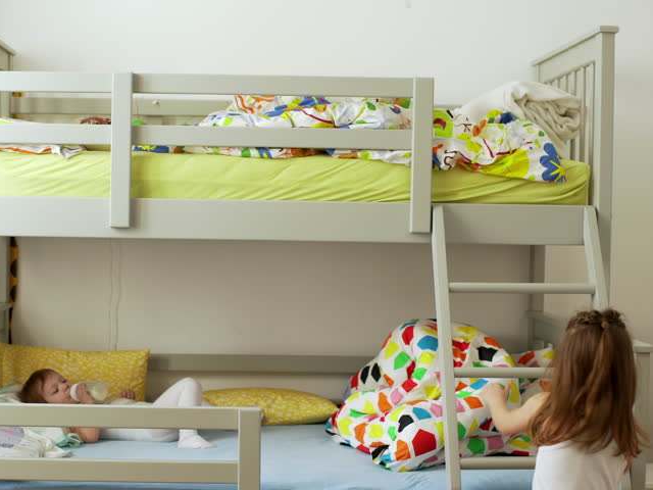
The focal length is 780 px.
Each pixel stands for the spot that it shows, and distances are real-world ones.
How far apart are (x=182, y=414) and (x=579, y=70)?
1847mm

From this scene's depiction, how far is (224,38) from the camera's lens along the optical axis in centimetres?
308

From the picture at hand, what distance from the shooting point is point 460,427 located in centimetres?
227

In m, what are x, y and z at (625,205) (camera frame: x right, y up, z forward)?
(1.22, 0.16, 3.25)

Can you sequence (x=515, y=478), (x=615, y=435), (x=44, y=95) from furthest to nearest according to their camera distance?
1. (x=44, y=95)
2. (x=515, y=478)
3. (x=615, y=435)

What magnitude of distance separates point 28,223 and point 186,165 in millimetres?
508

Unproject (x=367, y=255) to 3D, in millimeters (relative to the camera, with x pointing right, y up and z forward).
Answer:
(167, -43, 3164)

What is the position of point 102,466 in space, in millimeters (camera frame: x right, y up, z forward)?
(-585, -577, 1999)

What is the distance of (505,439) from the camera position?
2384mm

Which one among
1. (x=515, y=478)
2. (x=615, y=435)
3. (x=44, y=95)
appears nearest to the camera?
(x=615, y=435)

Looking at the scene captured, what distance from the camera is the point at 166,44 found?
3060 millimetres

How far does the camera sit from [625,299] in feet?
10.7

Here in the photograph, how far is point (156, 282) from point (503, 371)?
1480 mm

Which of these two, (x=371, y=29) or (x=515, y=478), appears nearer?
(x=515, y=478)

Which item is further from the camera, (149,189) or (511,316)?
(511,316)

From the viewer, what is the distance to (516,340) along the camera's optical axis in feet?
10.6

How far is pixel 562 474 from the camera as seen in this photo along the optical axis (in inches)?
66.8

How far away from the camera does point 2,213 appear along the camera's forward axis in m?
2.31

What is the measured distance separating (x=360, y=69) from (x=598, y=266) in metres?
1.27

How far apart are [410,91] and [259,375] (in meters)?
1.36

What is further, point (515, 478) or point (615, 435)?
point (515, 478)

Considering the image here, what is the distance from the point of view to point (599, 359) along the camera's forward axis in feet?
5.36

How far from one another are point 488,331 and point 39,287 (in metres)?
1.83
